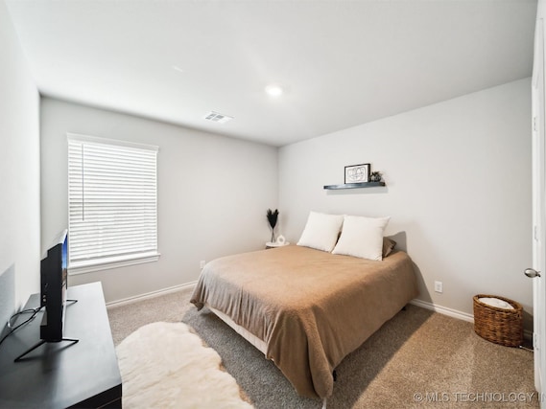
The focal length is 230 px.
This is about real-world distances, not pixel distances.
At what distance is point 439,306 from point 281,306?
7.03 feet

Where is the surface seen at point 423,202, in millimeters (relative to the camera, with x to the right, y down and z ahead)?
(1781, -21, 2658)

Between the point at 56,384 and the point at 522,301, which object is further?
the point at 522,301

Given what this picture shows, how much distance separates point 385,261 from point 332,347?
4.13 feet

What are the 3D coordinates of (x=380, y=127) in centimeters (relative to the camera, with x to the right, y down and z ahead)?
(144, -102, 304)

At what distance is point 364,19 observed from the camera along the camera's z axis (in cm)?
140

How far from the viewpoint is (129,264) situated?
2.98 m

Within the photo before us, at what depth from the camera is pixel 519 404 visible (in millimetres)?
1387

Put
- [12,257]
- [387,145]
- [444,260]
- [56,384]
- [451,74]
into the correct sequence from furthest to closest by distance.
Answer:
[387,145] > [444,260] > [451,74] > [12,257] > [56,384]

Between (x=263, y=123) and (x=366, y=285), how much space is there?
242 centimetres

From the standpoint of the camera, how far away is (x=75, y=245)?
2.69 metres

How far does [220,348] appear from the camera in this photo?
2040 mm

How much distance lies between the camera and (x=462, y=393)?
4.85 ft

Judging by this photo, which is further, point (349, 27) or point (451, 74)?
point (451, 74)

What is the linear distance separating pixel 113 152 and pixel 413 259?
3853 mm

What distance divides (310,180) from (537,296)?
300cm

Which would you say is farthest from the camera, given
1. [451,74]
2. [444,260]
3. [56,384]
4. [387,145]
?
[387,145]

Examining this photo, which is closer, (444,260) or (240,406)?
(240,406)

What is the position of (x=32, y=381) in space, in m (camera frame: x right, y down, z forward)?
(-0.90, 0.66, 0.91)

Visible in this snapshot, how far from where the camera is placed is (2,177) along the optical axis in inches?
51.6

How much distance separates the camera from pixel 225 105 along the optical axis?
267 centimetres

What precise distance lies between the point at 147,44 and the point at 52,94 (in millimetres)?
1545

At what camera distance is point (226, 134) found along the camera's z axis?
3.77 meters
